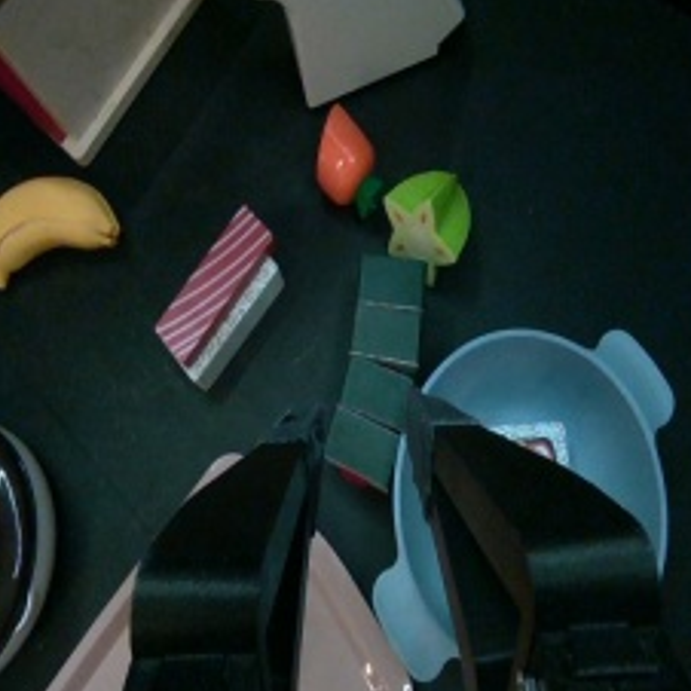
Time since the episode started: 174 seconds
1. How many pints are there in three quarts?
There are six pints in three quarts.
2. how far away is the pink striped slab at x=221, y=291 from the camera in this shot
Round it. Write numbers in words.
twenty-eight centimetres
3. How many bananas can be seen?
Just one.
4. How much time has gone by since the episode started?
174 seconds
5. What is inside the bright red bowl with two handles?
The bowl is light blue, not red.
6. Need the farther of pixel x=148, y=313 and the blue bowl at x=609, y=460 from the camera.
pixel x=148, y=313
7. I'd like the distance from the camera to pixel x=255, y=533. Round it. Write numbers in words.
eight centimetres
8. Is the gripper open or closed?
The gripper is open, with a gap between its two fingers.
